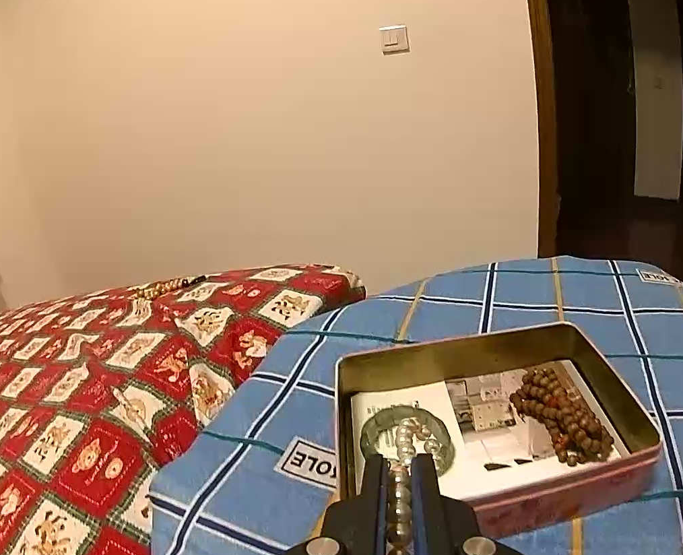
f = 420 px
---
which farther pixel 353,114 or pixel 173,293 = pixel 353,114
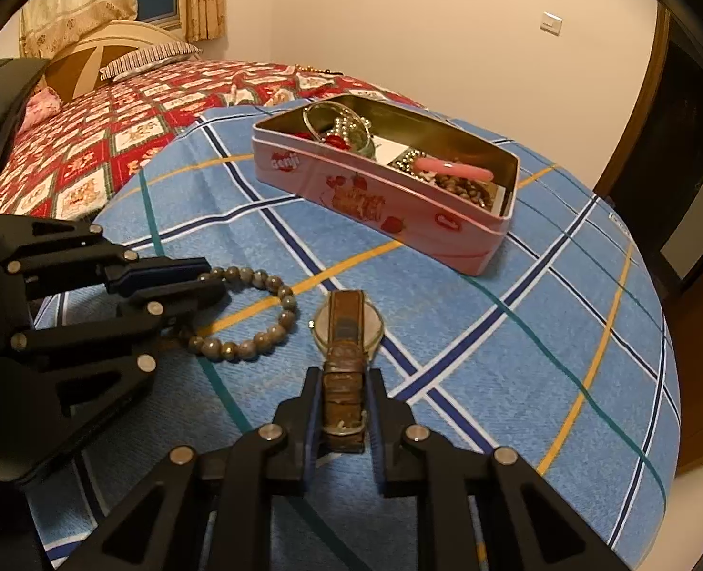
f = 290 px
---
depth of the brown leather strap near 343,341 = 12 cm
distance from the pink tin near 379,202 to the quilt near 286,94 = 34 cm
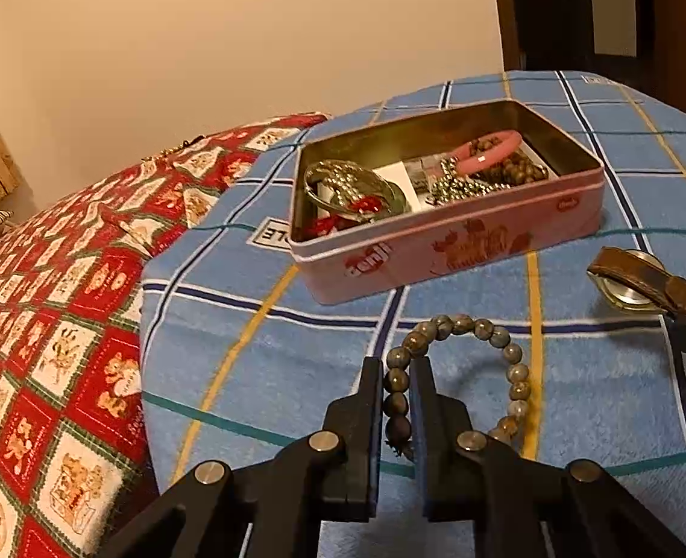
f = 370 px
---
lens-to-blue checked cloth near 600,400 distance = 13 cm
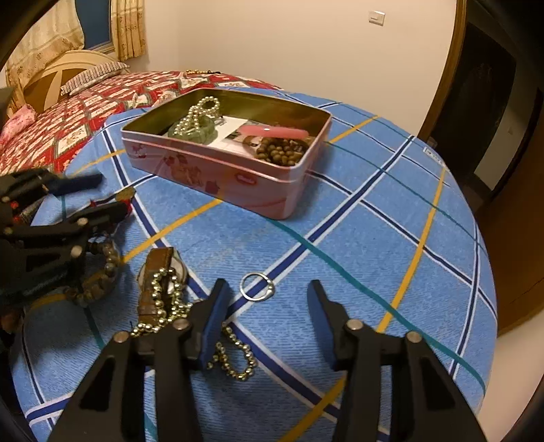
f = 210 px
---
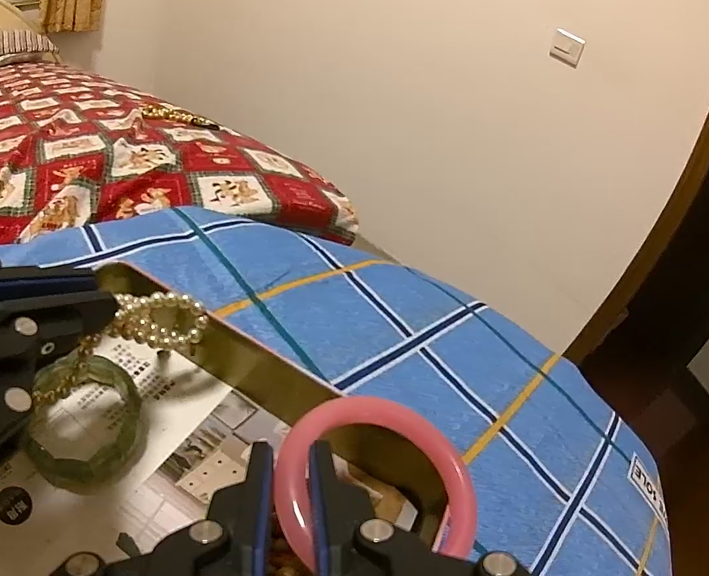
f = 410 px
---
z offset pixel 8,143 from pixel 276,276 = 9 cm
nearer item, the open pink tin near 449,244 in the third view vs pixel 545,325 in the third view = pixel 545,325 in the third view
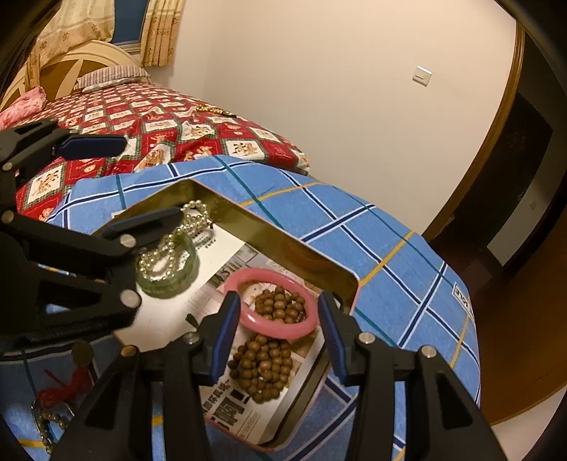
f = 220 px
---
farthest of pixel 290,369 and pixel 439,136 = pixel 439,136
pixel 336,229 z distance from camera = 27 cm
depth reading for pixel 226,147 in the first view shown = 149 cm
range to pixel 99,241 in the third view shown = 41 cm
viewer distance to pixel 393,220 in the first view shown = 146 cm
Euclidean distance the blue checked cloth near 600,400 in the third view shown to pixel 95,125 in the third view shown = 230 cm
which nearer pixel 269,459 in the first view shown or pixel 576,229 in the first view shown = pixel 269,459 in the first view shown
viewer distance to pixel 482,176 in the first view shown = 132 cm
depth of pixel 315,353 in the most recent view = 16 cm
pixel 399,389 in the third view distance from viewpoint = 11 cm
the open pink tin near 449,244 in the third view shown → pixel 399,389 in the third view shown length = 11 cm
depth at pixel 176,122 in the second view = 31 cm
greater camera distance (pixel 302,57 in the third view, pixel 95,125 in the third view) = pixel 95,125 in the third view
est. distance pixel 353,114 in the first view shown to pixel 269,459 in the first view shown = 127 cm
